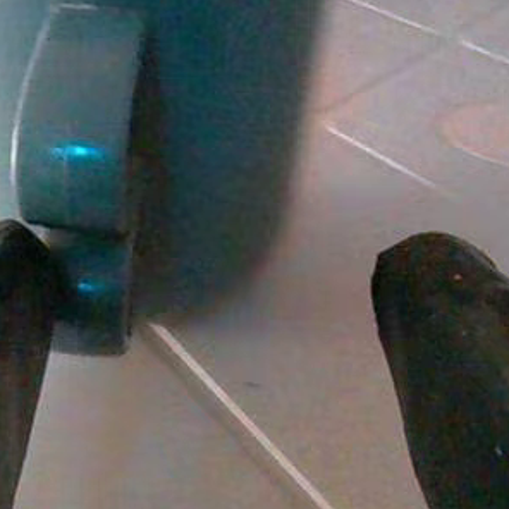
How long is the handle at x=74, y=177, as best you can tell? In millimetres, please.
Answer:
51 millimetres
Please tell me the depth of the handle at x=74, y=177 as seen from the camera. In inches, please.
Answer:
3.5 inches
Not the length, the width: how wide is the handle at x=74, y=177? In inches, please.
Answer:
0.6 inches
